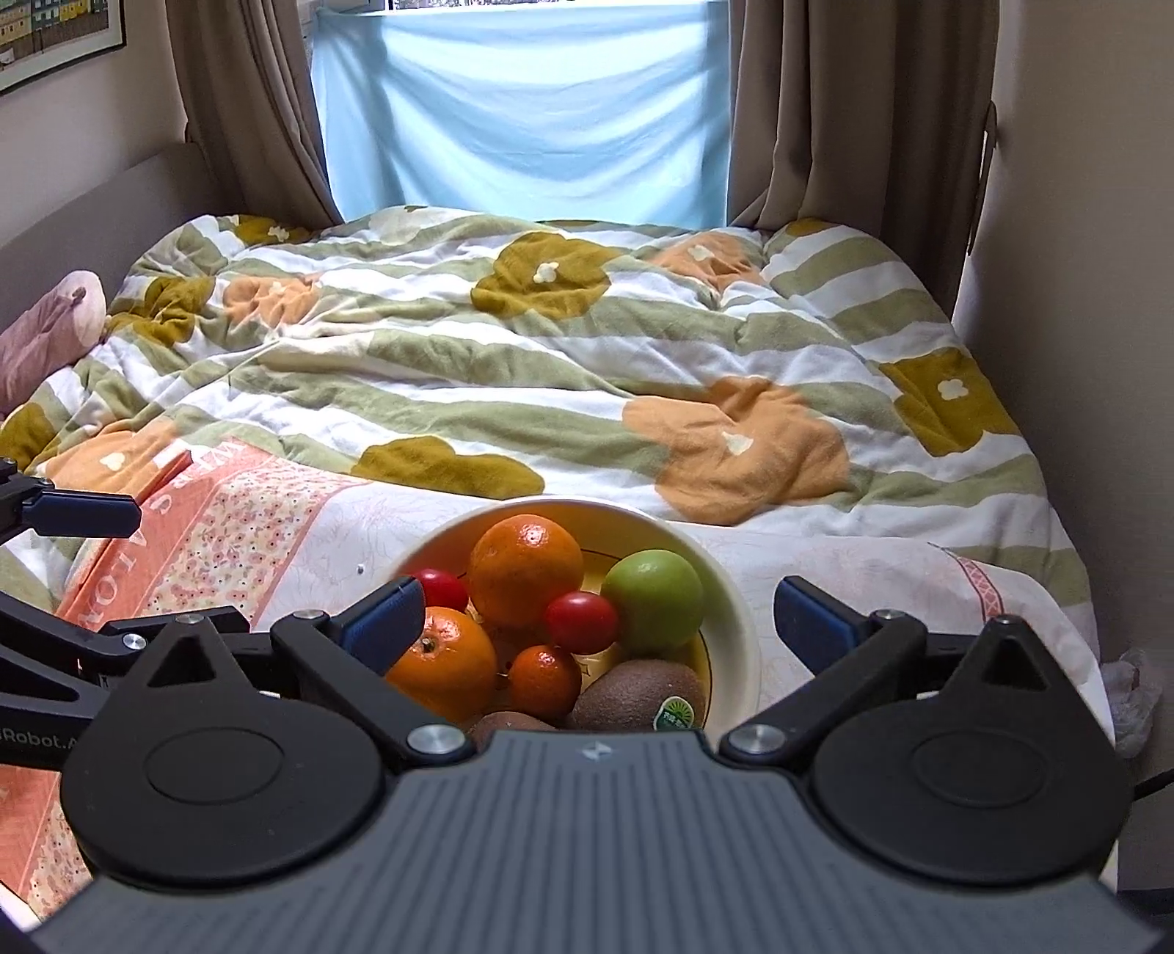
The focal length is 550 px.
**Hmm, which would you say is smaller in real life, the green apple or the red tomato at (580,621)?**
red tomato

**Which 3D move takes the green apple at (654,591) to the red tomato at (580,621), stated as camera left/right, up/down and forward/back distances? Answer in cm.**
left 3.3 / down 1.1 / back 1.2

